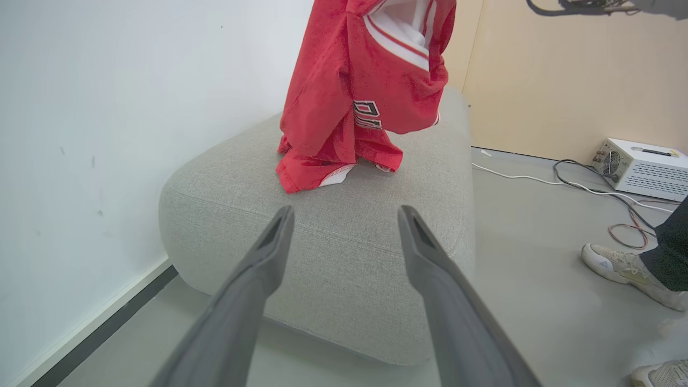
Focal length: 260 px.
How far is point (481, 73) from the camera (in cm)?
124.5
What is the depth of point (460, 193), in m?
0.451
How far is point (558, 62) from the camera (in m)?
1.109
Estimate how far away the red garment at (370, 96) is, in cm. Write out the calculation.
Real size ≈ 17.7 cm
Edges: (289, 87), (438, 104)
Apparent size = √((438 − 289)² + (104 − 87)²) = 150 px
Depth = focal length × real size / apparent size = 260 × 17.7 / 150 = 30.7 cm
